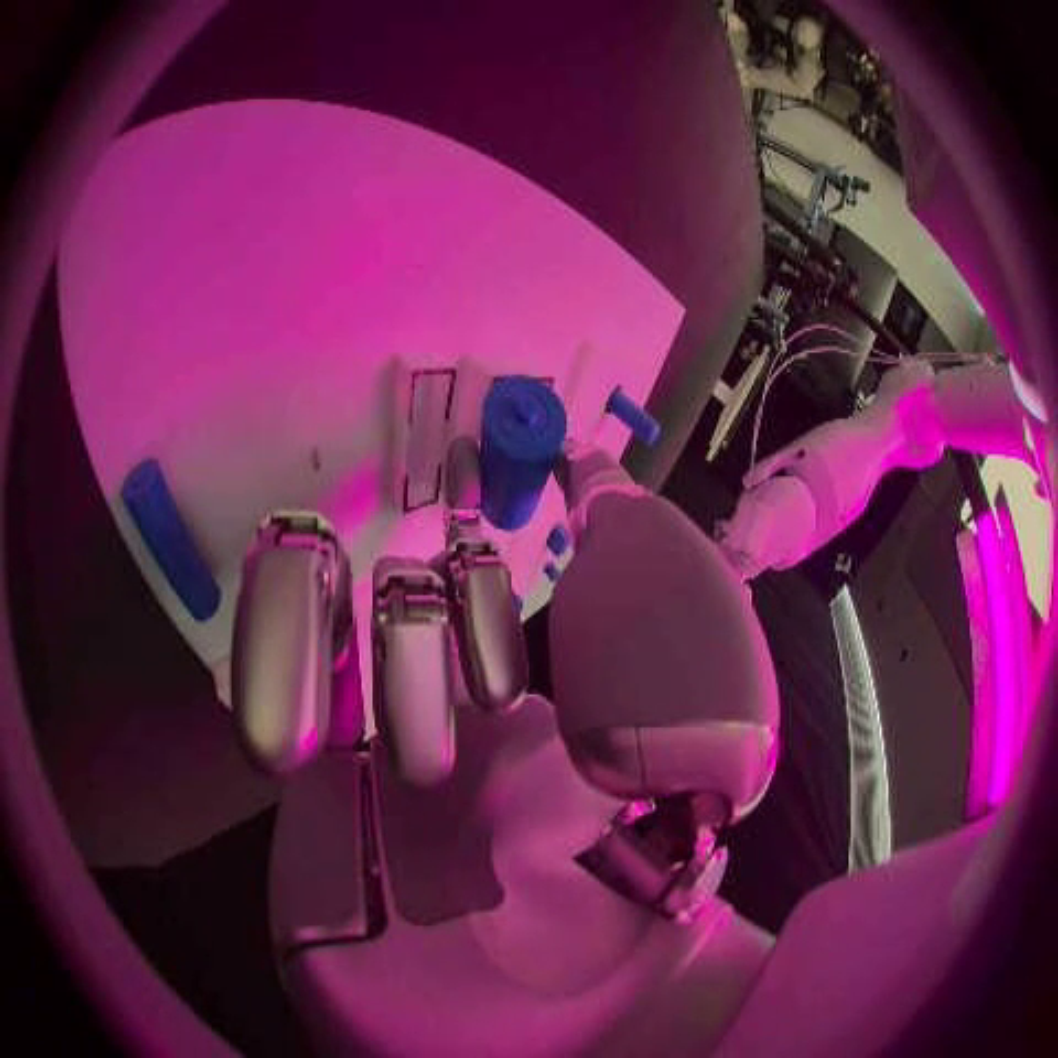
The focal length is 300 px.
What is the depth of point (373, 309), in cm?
8.5
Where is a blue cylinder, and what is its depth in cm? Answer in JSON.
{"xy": [644, 428], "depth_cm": 20.8}
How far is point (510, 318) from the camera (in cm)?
12.8
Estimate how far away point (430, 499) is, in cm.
14.1
